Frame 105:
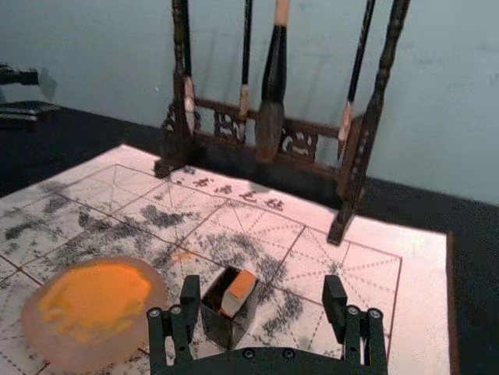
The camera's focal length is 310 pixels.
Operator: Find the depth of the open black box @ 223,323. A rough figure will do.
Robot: 198 mm
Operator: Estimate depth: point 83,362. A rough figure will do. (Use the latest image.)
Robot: 200 mm
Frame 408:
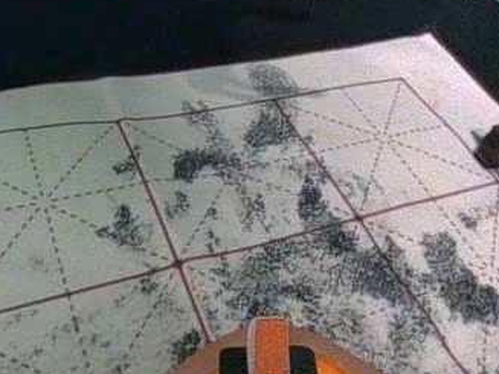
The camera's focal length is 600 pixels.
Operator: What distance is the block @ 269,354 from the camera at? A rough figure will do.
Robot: 145 mm
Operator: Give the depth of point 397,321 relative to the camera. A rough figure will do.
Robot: 271 mm
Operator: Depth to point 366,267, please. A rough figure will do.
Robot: 290 mm
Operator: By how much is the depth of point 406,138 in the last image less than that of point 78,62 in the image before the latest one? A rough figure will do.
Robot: 273 mm
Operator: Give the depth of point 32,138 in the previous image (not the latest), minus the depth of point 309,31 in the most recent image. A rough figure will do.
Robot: 105 mm
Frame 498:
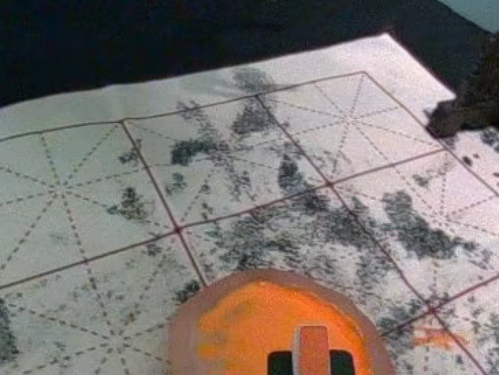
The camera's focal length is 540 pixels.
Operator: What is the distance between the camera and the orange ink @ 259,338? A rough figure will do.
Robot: 237 mm
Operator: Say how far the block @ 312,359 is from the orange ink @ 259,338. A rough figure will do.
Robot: 98 mm
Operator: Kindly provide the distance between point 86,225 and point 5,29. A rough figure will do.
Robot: 209 mm
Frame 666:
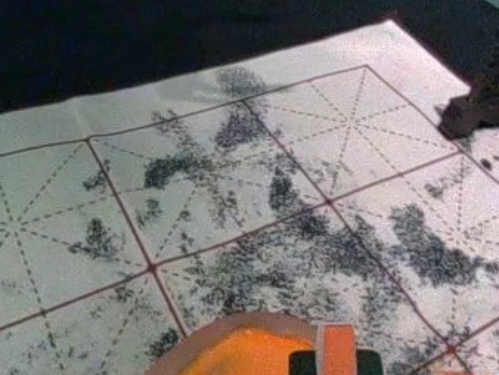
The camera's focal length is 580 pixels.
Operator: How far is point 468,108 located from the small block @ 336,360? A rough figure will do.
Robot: 234 mm
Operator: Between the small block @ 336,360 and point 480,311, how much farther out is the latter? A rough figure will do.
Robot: 110 mm
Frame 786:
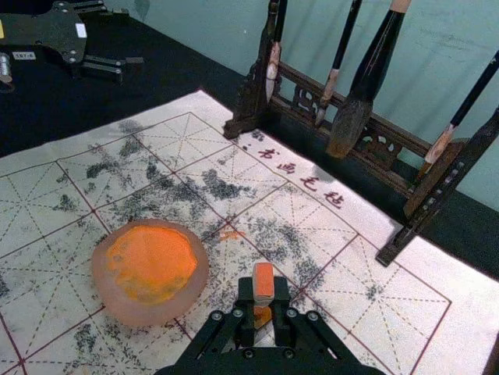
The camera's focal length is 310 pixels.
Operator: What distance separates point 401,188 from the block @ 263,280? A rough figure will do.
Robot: 215 mm
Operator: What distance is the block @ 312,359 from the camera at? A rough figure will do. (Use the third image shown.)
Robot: 142 mm
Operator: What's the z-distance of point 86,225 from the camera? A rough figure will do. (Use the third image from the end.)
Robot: 292 mm
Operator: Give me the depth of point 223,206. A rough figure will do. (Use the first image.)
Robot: 370 mm
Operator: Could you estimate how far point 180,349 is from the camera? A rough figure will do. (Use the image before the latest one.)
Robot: 233 mm
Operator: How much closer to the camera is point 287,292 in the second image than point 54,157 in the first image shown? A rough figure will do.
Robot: 196 mm
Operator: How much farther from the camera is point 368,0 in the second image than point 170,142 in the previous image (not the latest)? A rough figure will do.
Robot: 137 mm
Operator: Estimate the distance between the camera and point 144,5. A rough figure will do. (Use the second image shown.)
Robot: 416 mm
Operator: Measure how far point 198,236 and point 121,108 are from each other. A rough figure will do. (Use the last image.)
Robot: 262 mm
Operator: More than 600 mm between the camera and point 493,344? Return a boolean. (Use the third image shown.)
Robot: False
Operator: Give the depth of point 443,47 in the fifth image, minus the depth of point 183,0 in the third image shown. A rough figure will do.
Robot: -138 mm
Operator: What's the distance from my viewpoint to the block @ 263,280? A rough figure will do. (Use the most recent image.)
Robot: 153 mm
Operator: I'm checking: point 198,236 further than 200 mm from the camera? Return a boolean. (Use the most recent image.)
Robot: True
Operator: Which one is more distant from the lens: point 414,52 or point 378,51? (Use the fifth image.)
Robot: Point 414,52
